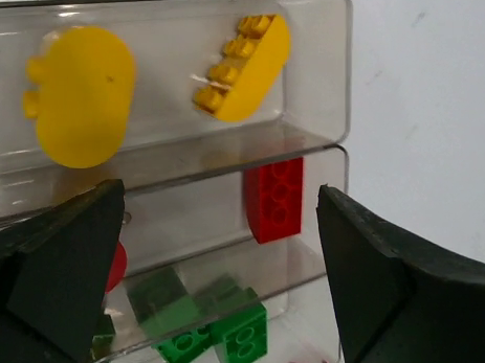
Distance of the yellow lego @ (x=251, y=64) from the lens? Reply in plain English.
Seen from the camera, the yellow lego @ (x=251, y=64) lies at a depth of 21.5 cm.
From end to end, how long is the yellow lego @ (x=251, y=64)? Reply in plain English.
The estimated length of the yellow lego @ (x=251, y=64) is 6.4 cm.
